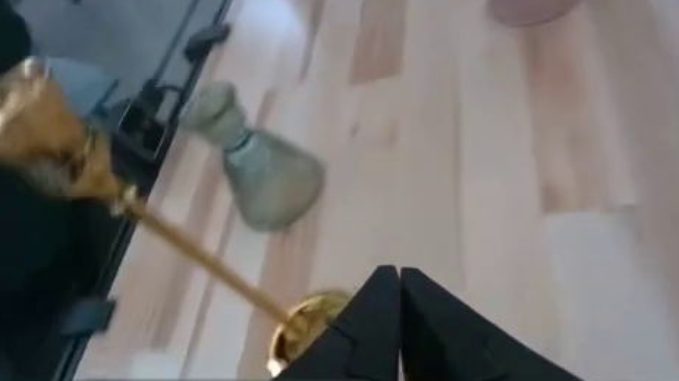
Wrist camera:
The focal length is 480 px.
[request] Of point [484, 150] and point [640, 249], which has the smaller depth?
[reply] Point [640, 249].
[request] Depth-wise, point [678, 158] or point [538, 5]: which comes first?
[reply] Point [678, 158].
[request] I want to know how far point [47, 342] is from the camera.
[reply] 35.9 centimetres.
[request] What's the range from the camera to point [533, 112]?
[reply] 29.2 centimetres.
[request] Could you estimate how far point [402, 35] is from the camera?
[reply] 39.7 centimetres.
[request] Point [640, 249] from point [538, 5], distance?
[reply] 20.9 centimetres.
